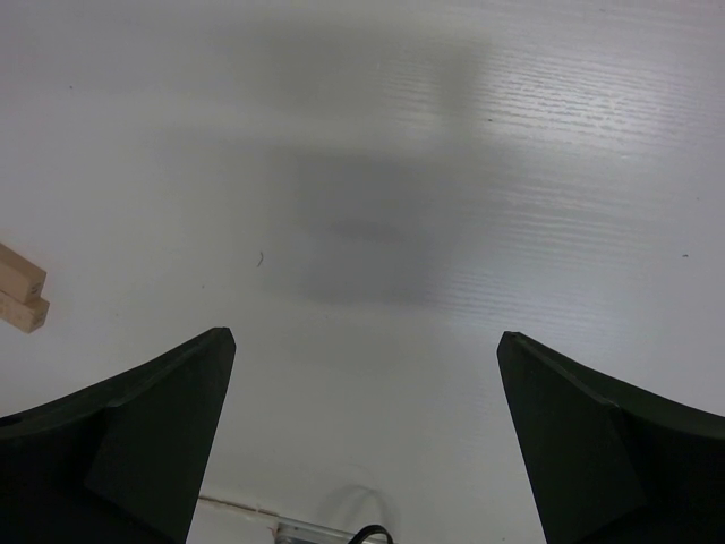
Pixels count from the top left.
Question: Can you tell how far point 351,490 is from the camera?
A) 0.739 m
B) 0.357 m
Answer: B) 0.357 m

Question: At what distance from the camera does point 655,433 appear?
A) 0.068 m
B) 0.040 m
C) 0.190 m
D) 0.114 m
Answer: A) 0.068 m

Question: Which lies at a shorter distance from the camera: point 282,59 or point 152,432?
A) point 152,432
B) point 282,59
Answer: A) point 152,432

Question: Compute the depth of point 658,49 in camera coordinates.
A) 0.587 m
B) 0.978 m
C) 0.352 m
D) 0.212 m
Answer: D) 0.212 m

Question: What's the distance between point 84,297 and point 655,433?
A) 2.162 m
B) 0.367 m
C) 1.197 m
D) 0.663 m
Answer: B) 0.367 m

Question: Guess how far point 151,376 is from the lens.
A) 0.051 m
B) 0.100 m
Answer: B) 0.100 m

